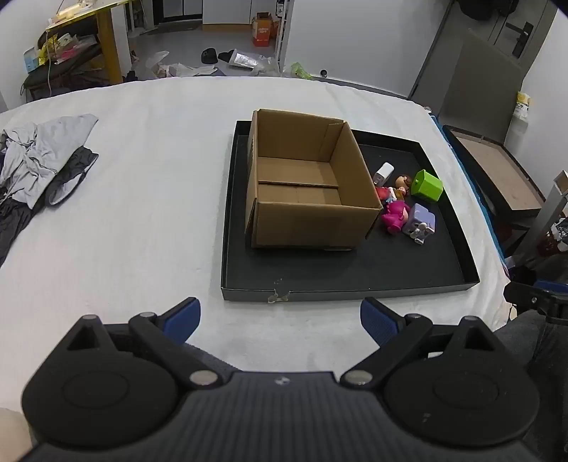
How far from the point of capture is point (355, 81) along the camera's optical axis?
1464 mm

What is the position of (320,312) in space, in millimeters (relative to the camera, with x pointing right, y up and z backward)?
(50, -95, -330)

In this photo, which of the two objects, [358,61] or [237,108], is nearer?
[237,108]

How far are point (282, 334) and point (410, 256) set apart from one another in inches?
9.35

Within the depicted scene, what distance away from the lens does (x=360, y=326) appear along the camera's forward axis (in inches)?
12.82

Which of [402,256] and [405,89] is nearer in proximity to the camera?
[402,256]

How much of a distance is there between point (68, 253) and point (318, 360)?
1.316ft

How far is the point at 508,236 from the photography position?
0.509 metres

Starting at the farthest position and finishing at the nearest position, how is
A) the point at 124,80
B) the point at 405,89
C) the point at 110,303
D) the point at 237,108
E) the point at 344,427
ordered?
the point at 405,89 → the point at 124,80 → the point at 237,108 → the point at 110,303 → the point at 344,427

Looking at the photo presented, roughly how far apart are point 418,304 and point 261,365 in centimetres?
24.2

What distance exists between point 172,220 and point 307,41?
143.5 cm

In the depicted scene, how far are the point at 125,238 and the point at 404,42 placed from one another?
1748mm

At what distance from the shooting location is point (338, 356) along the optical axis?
0.993 feet

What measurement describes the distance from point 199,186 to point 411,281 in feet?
1.203

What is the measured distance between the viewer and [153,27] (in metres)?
1.971

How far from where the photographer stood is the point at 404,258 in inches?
15.15

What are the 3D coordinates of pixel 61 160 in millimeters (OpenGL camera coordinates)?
(-442, 157, -378)

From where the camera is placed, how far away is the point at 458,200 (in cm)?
47.9

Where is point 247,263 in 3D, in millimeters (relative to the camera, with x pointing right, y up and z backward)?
(-44, -33, -346)

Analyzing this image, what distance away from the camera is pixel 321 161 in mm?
460

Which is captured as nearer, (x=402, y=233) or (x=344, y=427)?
(x=344, y=427)

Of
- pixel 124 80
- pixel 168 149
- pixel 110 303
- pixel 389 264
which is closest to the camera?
pixel 110 303

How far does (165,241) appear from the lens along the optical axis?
353mm
